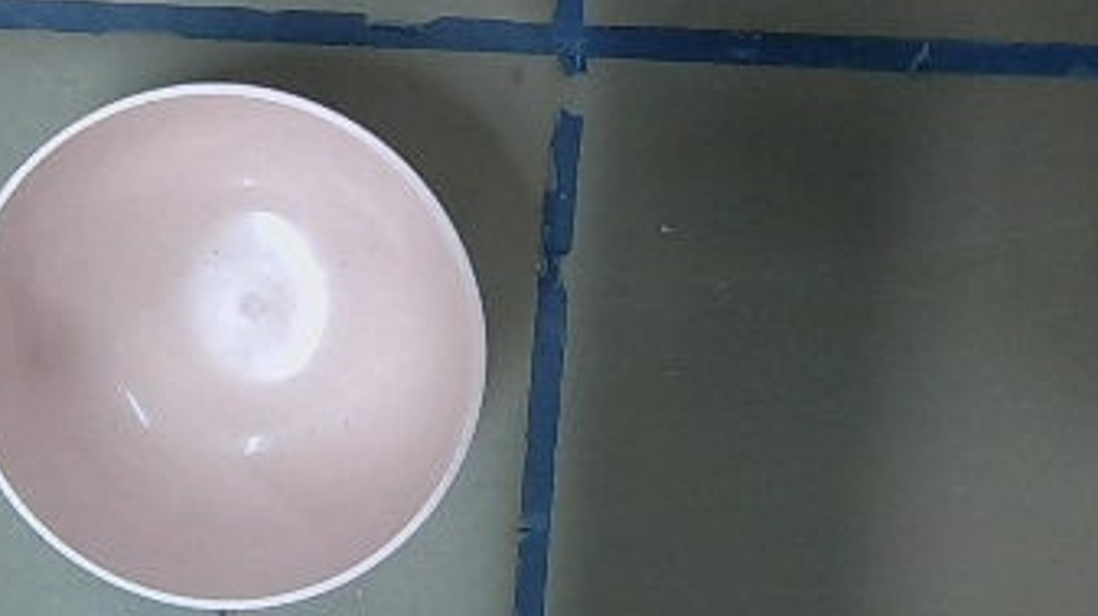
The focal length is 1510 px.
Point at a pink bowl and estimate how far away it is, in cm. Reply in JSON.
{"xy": [216, 317], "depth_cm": 47.8}
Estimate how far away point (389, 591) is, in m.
0.501
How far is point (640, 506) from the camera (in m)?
0.488
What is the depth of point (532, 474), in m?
0.489
